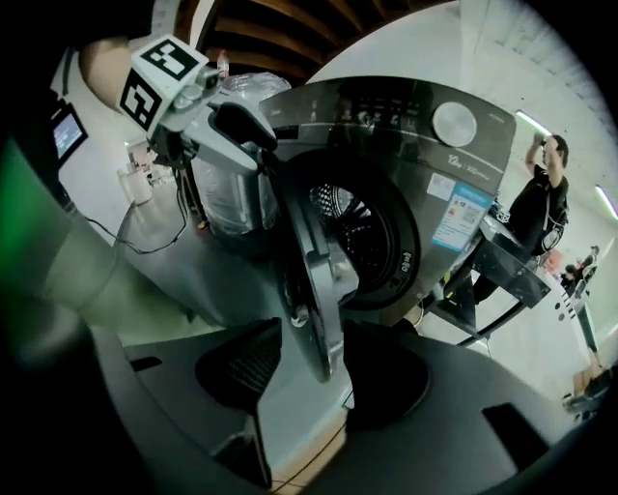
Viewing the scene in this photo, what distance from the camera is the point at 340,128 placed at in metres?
0.223

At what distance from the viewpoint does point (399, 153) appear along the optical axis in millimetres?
189

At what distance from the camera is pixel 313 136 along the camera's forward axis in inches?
10.46

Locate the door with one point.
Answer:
(307, 260)

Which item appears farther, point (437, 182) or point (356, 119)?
point (356, 119)

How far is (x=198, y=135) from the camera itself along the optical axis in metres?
0.107

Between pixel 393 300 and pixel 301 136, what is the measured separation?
0.470m

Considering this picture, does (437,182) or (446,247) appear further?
(446,247)

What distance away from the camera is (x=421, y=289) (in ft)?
0.928

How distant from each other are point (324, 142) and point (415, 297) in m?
0.408

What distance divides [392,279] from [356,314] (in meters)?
0.226

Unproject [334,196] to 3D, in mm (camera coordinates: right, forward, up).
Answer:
(55, 337, 126)

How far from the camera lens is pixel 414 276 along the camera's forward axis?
10.95 inches

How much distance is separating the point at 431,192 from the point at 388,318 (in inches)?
15.06

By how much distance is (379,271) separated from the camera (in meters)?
0.353

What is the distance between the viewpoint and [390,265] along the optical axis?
319 mm

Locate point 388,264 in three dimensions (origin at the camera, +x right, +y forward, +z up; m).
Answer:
(0.182, 0.322, -0.036)

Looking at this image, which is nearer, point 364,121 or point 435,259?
point 364,121
